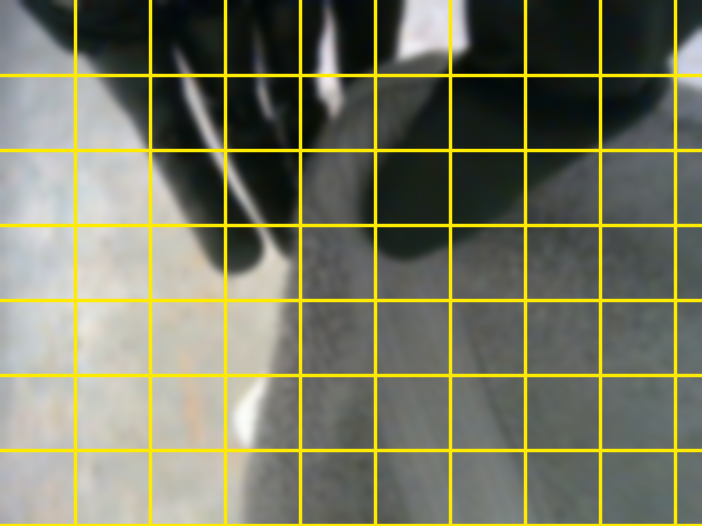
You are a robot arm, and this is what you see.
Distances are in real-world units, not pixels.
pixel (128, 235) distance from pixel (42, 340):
6 in
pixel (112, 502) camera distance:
18 in
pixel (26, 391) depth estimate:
20 in
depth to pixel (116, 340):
20 in
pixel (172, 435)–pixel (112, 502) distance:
3 in
